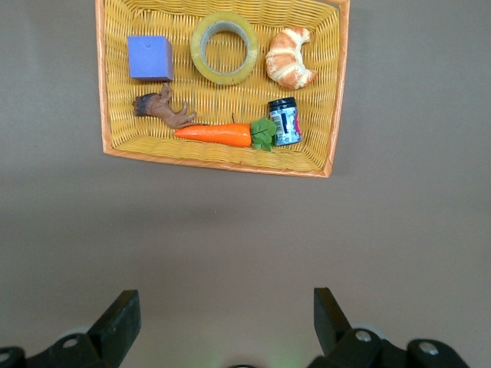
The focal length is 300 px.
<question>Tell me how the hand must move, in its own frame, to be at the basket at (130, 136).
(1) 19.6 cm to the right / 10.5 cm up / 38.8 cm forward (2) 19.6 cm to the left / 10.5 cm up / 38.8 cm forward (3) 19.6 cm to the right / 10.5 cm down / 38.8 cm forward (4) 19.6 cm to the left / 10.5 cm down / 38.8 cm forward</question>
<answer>2</answer>
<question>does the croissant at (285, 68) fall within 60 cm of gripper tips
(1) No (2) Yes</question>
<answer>2</answer>
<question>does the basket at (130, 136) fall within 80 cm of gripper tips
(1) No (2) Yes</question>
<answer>2</answer>
